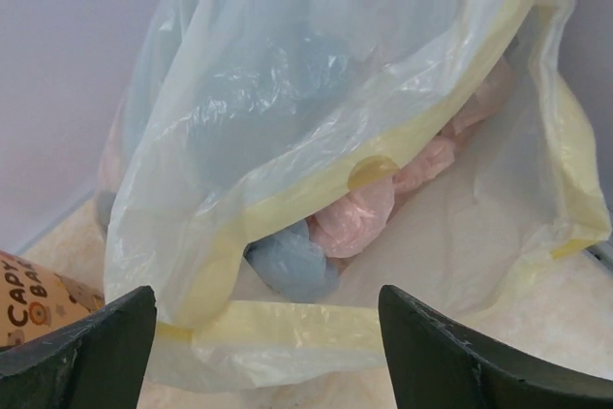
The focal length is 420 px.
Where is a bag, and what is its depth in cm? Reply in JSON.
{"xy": [287, 152], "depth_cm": 24.7}
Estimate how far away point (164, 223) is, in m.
0.243
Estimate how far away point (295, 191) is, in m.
0.252
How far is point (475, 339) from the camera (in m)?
0.096
